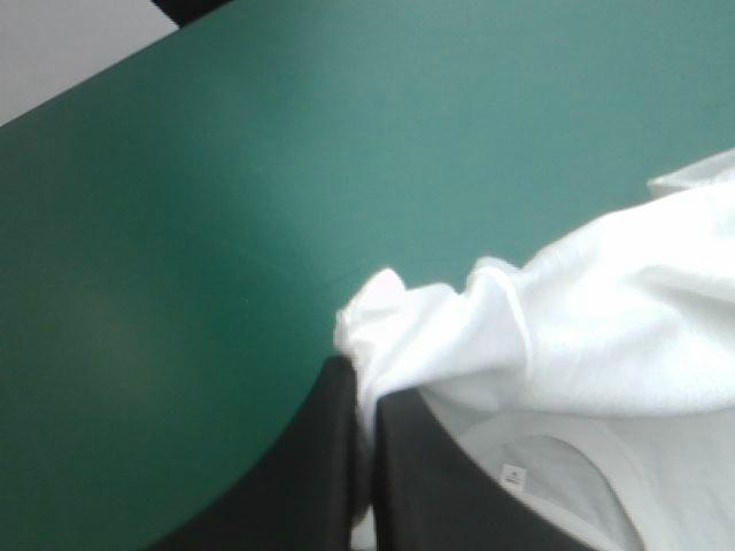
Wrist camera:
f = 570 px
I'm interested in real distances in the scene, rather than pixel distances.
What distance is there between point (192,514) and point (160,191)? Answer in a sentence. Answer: The vector from point (192,514) to point (160,191) has a length of 266 millimetres.
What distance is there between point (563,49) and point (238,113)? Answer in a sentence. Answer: The vector from point (563,49) to point (238,113) has a length of 290 millimetres.
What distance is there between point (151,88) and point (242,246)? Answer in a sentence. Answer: The vector from point (151,88) to point (242,246) has a length of 201 millimetres.
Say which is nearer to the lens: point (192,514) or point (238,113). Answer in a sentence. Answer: Of point (192,514) and point (238,113), the camera is closer to point (192,514).
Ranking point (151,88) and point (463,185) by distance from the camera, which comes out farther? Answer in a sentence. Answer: Depth comparison of point (151,88) and point (463,185): the farther is point (151,88).
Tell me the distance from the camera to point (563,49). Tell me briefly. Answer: The picture puts point (563,49) at a depth of 485 millimetres.
